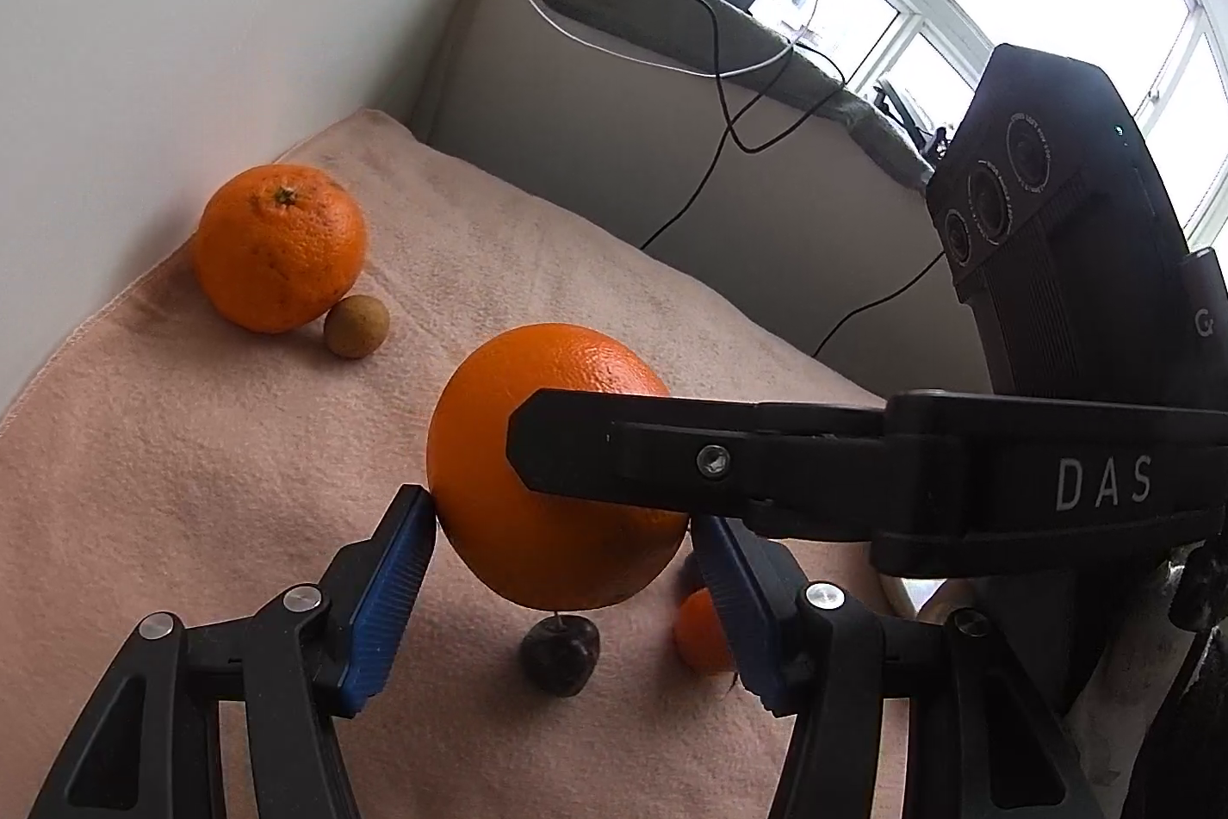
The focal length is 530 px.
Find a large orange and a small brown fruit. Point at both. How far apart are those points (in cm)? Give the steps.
Large orange: at (280, 241), depth: about 16.4 cm
Small brown fruit: at (356, 326), depth: about 19.6 cm
Offset in the image plane: about 3.4 cm
Depth offset = 19.6 - 16.4 = 3.2 cm
Distance = sqrt(offset in the image plane^2 + depth offset^2) = sqrt(3.4^2 + 3.2^2) = 4.7 cm
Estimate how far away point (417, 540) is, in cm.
10.3
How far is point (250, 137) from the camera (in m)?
0.21
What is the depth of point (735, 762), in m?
0.15
